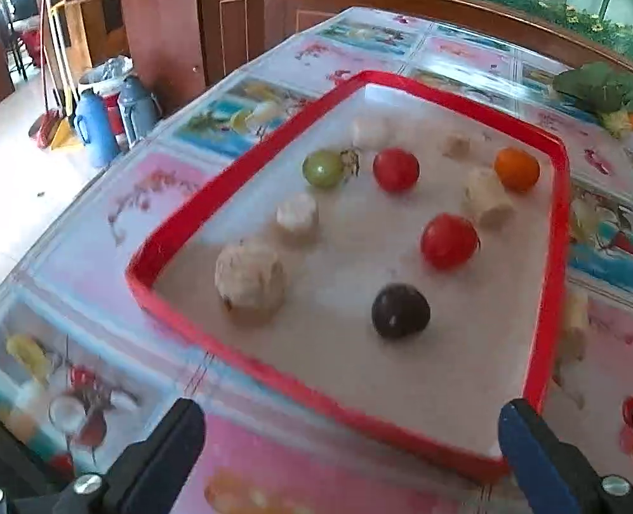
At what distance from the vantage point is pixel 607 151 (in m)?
0.348

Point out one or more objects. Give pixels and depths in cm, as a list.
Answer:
- red-rimmed rectangular plastic tray [549,294]: 18.4 cm

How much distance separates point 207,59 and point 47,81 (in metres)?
1.125

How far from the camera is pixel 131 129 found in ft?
4.780

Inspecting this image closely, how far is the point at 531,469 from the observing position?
0.244ft

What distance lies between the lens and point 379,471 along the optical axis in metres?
0.144

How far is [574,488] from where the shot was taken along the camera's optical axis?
57 millimetres

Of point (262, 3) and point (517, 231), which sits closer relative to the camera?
point (517, 231)

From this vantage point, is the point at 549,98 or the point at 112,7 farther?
the point at 112,7

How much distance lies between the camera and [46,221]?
1.318 metres

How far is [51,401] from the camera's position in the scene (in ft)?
0.513

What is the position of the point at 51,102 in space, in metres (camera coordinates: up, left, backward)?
(0.912, 1.520, -1.727)

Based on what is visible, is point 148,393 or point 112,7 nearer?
point 148,393

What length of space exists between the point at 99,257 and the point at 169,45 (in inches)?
58.23

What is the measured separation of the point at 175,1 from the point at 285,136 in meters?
1.347

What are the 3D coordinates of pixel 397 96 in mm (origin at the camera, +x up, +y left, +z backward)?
(153, -73, -341)

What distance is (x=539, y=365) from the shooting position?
15.5 cm

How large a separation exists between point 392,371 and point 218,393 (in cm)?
8.2
